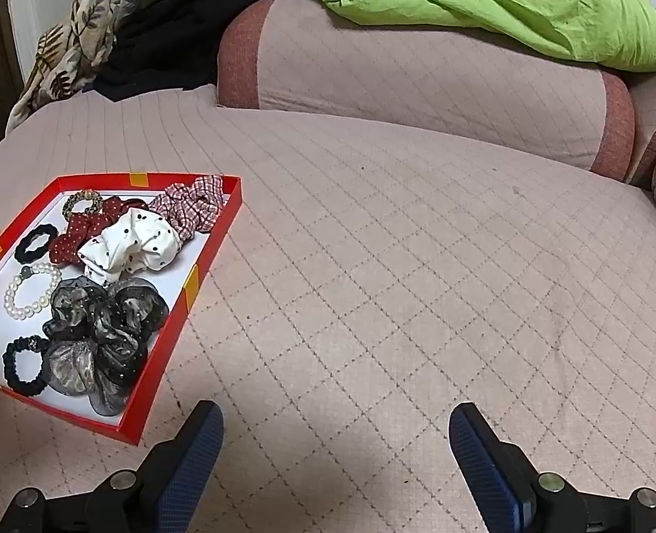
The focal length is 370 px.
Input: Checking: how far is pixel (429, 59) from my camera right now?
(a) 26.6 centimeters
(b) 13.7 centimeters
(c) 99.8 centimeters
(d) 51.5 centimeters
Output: (d) 51.5 centimeters
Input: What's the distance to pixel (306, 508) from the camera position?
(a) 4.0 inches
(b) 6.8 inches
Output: (b) 6.8 inches
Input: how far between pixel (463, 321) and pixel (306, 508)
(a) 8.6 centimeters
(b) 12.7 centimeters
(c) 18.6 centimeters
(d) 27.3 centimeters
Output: (c) 18.6 centimeters
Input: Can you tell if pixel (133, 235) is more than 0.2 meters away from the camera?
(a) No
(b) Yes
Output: (b) Yes
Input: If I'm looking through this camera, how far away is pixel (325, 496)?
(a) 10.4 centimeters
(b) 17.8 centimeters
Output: (b) 17.8 centimeters
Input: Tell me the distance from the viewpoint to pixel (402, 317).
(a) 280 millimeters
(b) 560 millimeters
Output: (a) 280 millimeters
